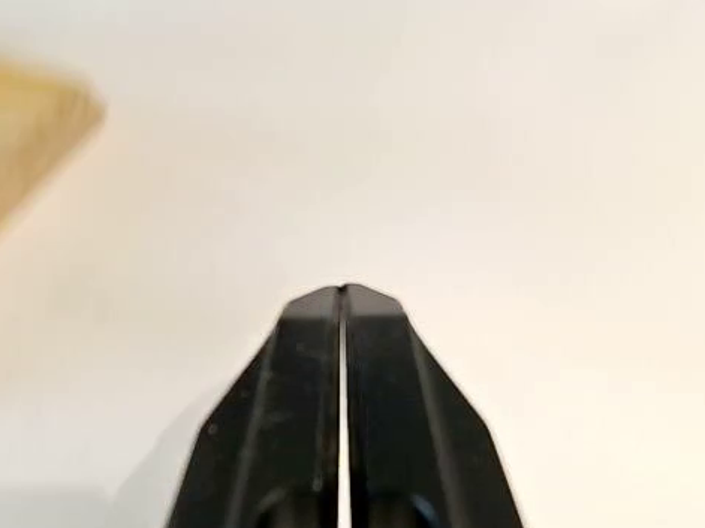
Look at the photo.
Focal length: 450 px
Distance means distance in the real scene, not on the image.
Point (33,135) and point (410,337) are 17.8 centimeters apart.
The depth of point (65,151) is 18.4 centimeters.
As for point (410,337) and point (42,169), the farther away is point (42,169).
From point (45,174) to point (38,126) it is 1.8 centimeters.
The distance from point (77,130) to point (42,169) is 2.2 centimeters.
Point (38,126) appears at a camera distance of 17.5 centimeters.
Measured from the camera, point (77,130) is 18.6 centimeters away.
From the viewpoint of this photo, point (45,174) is 17.8 centimeters away.
